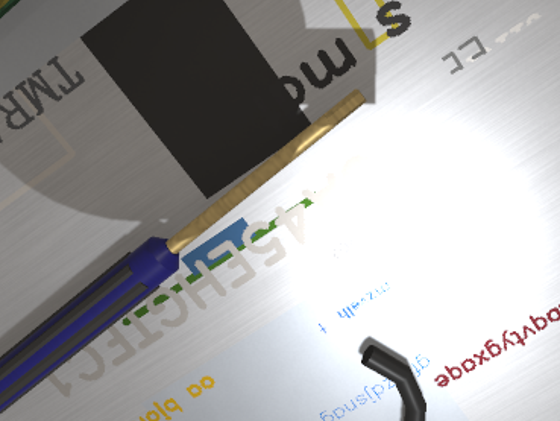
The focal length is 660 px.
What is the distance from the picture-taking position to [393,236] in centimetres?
17.6

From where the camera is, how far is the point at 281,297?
184 millimetres

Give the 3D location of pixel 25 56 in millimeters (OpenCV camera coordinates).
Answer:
(-62, -38, 164)

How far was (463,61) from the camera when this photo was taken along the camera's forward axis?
160 millimetres

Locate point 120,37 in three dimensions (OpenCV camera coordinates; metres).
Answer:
(-0.039, -0.042, 0.161)

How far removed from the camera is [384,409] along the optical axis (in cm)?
19.5

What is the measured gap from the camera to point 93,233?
17.9 cm

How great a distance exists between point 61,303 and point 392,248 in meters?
0.092

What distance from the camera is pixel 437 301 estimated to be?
18.2 cm

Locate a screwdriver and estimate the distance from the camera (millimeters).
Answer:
[122, 288], 172 millimeters

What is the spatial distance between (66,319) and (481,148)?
0.116m

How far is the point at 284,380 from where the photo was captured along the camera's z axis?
0.193m

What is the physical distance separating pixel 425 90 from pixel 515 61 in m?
0.023

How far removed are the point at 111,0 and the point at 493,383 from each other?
0.146 m

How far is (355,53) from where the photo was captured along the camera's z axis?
0.160 metres
